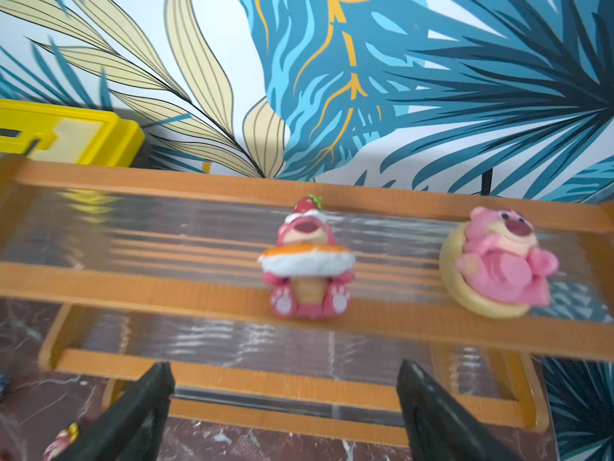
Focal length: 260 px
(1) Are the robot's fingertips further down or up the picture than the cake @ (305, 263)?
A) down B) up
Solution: A) down
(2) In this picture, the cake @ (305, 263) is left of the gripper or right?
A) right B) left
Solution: A) right
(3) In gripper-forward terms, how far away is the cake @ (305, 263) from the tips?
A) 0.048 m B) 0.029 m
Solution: A) 0.048 m
